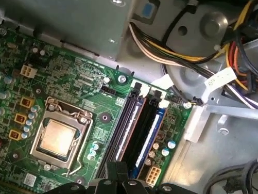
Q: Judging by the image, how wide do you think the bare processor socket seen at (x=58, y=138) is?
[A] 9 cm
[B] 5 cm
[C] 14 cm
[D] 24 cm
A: B
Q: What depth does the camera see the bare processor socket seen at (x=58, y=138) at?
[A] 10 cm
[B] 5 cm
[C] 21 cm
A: C
